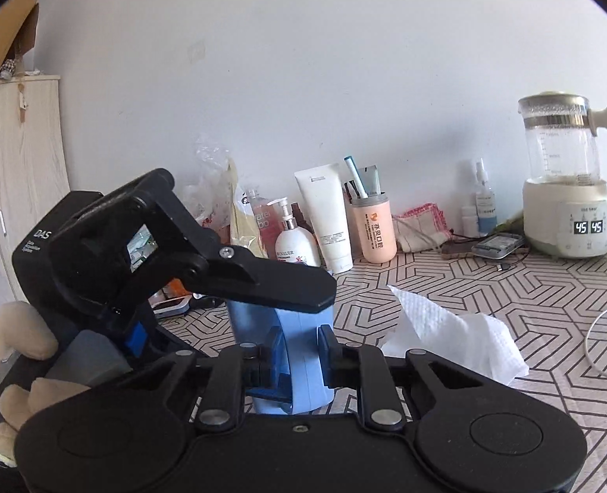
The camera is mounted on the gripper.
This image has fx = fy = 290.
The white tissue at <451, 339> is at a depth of two hundred millimetres.
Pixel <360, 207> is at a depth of four hundred sixty-six millimetres.
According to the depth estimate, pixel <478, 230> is four hundred eighty-three millimetres from the camera.
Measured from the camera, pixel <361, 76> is five hundred one millimetres away.
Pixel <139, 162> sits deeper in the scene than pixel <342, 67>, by two hundred forty-five millimetres.
